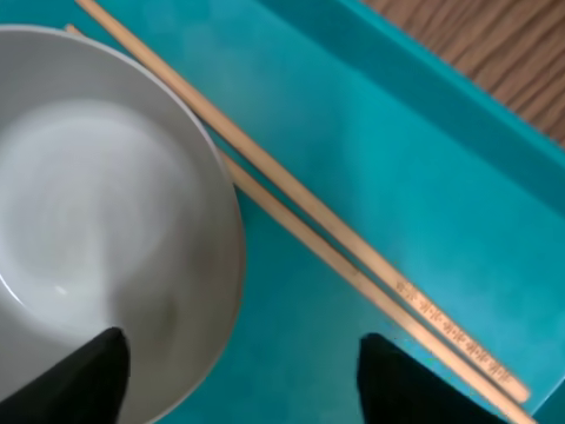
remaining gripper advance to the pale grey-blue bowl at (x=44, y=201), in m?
about 0.067 m
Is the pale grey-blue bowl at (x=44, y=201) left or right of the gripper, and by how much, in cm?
left 7.9 cm
